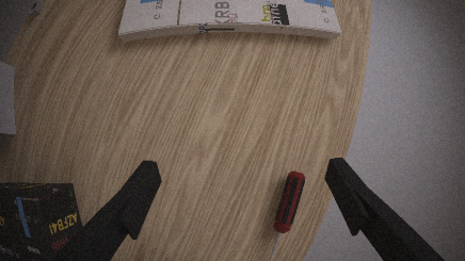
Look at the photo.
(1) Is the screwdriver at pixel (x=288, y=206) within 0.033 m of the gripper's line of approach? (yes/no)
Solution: No
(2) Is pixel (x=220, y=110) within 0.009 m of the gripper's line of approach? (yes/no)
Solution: No
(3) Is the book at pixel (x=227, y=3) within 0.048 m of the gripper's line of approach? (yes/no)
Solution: No
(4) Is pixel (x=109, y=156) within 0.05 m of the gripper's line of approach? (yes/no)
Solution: No
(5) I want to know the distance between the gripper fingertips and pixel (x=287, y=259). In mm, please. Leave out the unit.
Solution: 139
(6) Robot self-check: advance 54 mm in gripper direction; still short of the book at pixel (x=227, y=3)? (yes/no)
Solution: Yes
